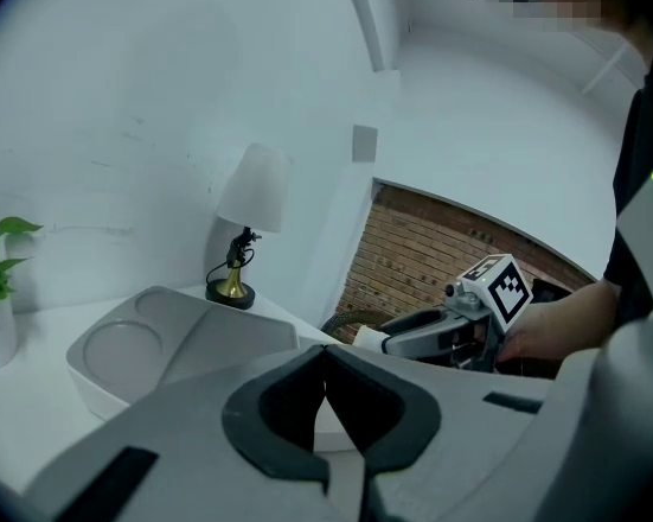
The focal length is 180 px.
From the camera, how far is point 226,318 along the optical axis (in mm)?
249

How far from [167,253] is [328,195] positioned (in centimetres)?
82.8

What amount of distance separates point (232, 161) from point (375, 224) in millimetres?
1053

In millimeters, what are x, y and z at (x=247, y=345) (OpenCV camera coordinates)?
(-105, 114, 214)

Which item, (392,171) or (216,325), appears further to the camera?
(392,171)

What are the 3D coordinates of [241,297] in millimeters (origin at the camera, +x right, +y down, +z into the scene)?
(-223, 96, 438)

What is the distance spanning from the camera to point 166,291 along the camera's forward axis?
0.237 m

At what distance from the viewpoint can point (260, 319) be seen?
0.282 meters

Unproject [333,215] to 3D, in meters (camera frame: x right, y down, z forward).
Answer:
(0.046, -0.290, 1.116)

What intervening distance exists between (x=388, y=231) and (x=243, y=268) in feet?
3.292

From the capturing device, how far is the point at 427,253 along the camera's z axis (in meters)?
1.152

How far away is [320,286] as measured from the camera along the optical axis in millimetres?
1186

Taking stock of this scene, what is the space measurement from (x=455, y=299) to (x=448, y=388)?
208mm

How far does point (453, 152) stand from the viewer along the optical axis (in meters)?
0.890

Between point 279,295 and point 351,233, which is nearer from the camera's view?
point 279,295

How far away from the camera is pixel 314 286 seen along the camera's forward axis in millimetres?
1189

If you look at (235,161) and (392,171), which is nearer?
(235,161)

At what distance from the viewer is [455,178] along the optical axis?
0.910 meters

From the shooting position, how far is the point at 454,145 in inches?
34.65

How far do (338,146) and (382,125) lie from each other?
0.338 m

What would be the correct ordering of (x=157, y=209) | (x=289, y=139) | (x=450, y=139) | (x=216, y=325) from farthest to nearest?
(x=450, y=139) > (x=289, y=139) > (x=157, y=209) > (x=216, y=325)

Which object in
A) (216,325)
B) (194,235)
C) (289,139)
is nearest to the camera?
(216,325)

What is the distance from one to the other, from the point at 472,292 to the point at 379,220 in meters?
1.133
